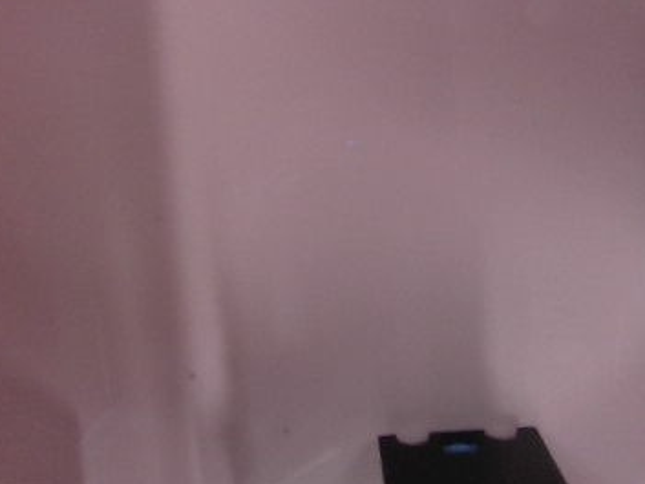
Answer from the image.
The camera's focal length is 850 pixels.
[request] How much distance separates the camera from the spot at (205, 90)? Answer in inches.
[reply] 5.7
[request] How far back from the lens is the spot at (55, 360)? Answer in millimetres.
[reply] 155
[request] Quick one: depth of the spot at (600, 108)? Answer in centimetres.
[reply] 14.5
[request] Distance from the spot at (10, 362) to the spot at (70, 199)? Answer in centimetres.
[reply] 3.3
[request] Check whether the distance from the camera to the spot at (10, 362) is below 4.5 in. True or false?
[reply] false
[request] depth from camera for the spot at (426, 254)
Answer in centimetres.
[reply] 15.1
